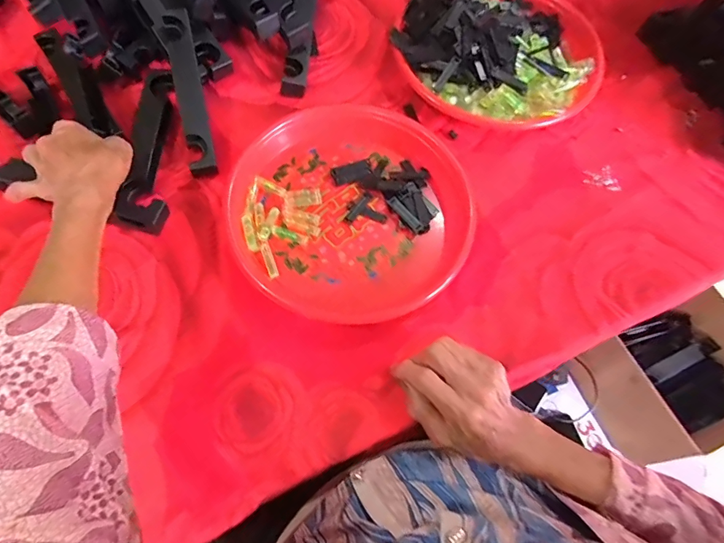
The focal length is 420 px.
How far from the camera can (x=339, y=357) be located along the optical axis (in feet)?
1.315

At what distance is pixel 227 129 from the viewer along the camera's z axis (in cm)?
48.9

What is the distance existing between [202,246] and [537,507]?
387 millimetres

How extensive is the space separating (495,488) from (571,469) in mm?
77

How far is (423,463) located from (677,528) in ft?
0.667

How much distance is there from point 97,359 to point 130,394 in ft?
0.454

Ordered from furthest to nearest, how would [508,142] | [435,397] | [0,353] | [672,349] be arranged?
1. [672,349]
2. [508,142]
3. [435,397]
4. [0,353]

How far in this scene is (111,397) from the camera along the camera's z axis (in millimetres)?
271

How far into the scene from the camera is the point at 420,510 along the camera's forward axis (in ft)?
1.118

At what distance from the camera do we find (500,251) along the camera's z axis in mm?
465

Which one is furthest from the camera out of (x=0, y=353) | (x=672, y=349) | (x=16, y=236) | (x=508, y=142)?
(x=672, y=349)

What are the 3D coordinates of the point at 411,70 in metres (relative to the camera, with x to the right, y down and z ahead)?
(0.057, -0.238, 0.507)

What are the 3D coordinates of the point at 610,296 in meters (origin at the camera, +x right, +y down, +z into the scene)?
(0.252, 0.026, 0.462)

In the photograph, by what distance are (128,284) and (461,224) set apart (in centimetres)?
34.8

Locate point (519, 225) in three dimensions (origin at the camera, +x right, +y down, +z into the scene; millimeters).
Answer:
(171, -51, 483)

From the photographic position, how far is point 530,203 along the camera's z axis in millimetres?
493

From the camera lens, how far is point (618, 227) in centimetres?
49.2

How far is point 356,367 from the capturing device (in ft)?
1.312

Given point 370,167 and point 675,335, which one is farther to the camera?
point 675,335

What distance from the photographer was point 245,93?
1.677 feet

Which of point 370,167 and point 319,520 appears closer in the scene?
point 319,520

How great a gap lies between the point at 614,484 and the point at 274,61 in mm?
581

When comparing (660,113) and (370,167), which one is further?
(660,113)
